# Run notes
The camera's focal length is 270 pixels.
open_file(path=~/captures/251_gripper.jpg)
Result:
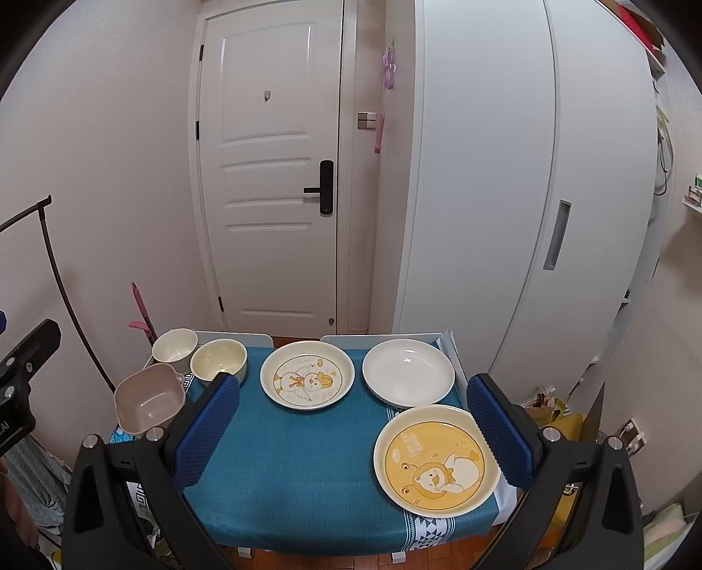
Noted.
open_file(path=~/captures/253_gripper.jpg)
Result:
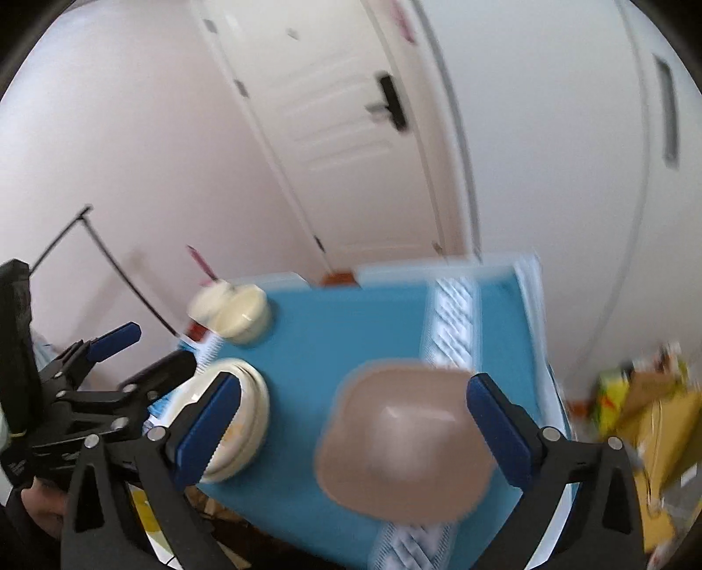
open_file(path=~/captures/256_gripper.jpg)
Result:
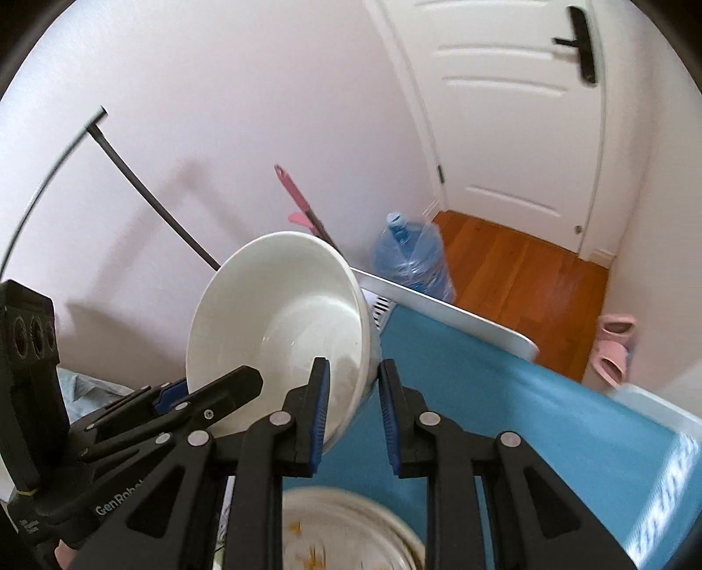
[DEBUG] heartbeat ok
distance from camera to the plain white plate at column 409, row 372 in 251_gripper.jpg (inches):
20.2
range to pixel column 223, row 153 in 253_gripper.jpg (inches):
39.6
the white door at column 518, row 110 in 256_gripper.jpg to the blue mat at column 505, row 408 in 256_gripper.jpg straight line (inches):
38.6
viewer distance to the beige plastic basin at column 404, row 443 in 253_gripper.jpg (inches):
9.3
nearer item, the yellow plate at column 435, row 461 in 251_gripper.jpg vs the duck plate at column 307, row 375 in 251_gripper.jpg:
yellow plate
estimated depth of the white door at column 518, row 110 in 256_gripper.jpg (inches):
25.0
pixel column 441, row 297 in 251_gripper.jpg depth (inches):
27.0
